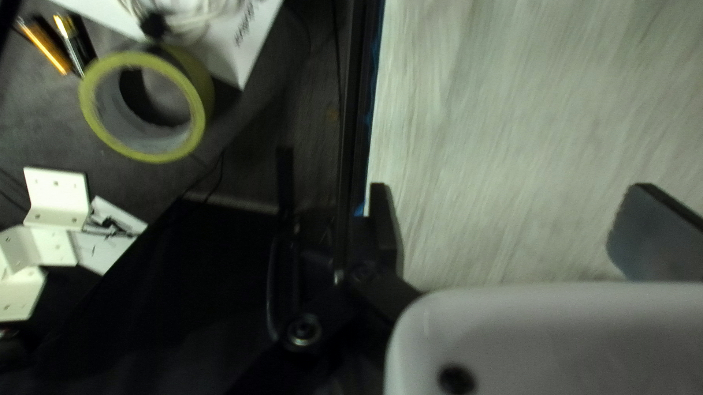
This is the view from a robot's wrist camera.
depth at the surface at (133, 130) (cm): 37
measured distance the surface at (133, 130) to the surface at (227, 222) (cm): 79
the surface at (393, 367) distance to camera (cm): 7
